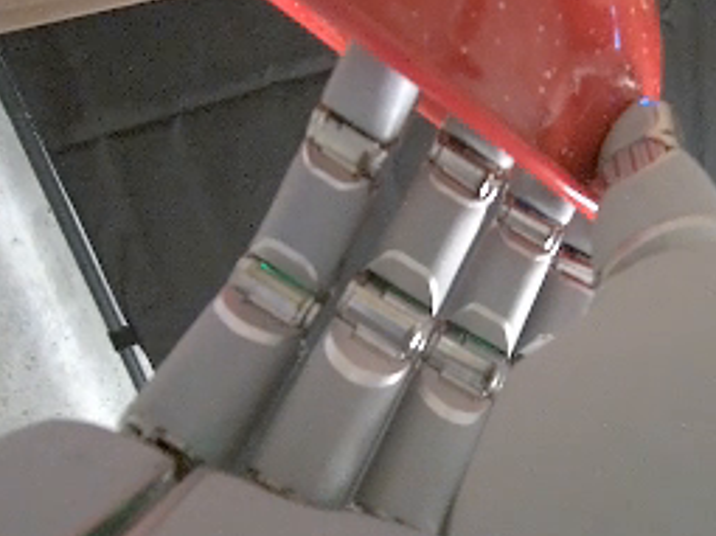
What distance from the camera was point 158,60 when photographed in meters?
0.775

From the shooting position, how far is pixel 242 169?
80.0 cm

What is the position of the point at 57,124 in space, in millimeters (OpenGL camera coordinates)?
(-326, 140, -796)

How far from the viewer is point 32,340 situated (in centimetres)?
78.9

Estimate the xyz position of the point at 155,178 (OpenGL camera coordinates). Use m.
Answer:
(-0.228, 0.091, -0.807)

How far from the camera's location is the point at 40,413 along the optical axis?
76.1cm

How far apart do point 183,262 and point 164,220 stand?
0.167 feet

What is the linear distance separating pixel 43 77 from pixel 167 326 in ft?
0.936

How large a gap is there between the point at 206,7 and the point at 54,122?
0.690 ft

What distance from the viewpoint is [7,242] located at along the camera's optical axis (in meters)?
0.803

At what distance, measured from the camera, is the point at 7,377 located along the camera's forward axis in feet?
2.397

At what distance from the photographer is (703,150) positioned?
30.15 inches

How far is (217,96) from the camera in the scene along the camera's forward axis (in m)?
0.781

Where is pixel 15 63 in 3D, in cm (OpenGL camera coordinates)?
(-35.7, 19.5, -78.0)

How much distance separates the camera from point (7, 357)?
2.430ft
